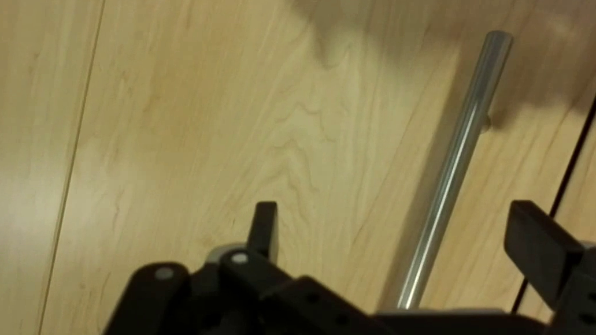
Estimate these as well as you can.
Which is further into the scene, the surface at (324, 254) or the surface at (41, 300)?
The surface at (41, 300)
Estimate the camera's range to the surface at (576, 174).
19.0 cm
Looking at this photo, what's the depth of the surface at (302, 245)?
26.8 cm
